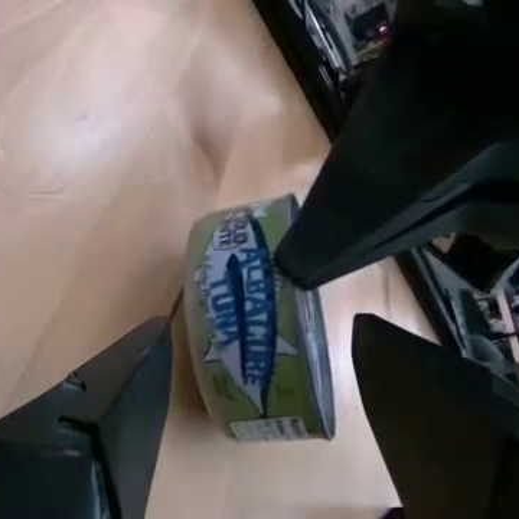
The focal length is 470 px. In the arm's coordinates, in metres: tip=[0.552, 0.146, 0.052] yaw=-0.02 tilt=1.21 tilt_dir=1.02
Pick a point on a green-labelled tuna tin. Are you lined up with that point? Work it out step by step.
Green-labelled tuna tin: pixel (257, 326)
Where the gripper would land if it went straight down: (114, 376)
Offset right in the image ≈ 0.011 m
Offset up in the image ≈ 0.009 m
Image right, in the arm's axes = (cos(yaw), sin(yaw)) = (cos(-0.02), sin(-0.02)) = (1.000, -0.020)
Image up, in the arm's axes = (-sin(yaw), cos(yaw)) = (0.020, 1.000)
Move = offset right × image right + offset up × image up = 0.011 × (1.000, -0.020) + 0.009 × (0.020, 1.000) = (0.011, 0.009) m
Goal = tip + move = (0.552, 0.146) + (0.011, 0.009) = (0.563, 0.155) m
Distance to move = √(0.011² + 0.009²) = 0.014 m
Lined up (within 0.02 m)? 0.014 < 0.02, so yes
